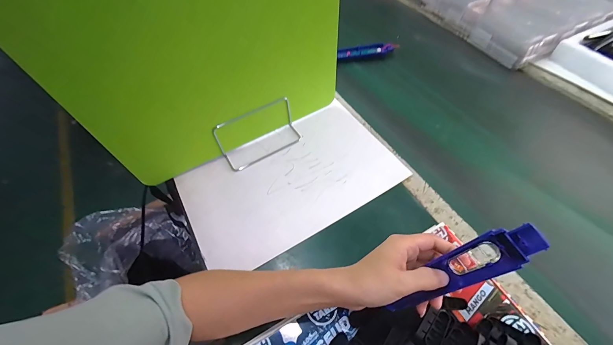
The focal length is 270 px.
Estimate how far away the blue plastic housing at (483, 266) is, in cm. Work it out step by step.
Endpoints: (385, 306), (548, 248)
True size ≈ 18.5 cm
Size in pixels = √((548 - 385)² + (306 - 248)²) = 173 px
Depth = focal length · true size / size in pixels = 270 · 18.5 / 173 = 28.9 cm
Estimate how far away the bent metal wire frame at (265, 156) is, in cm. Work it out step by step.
Endpoints: (219, 150), (292, 120)
True size ≈ 14.5 cm
Size in pixels = √((292 - 219)² + (150 - 120)²) = 79 px
Depth = focal length · true size / size in pixels = 270 · 14.5 / 79 = 49.6 cm
